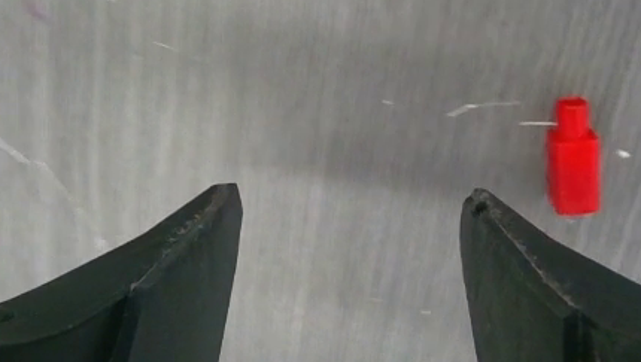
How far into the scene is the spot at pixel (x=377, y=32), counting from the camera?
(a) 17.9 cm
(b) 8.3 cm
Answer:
a
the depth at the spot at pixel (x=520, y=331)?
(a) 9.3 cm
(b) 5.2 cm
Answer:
a
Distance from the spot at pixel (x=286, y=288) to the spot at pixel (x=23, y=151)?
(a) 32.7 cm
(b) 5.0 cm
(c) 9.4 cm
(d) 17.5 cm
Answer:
c
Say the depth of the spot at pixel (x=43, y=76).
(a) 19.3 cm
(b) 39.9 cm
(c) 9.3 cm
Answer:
a
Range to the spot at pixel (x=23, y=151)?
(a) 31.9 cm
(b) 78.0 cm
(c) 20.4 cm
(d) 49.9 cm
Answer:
c
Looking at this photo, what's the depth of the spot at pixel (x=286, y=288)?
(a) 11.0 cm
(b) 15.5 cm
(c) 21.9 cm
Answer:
c
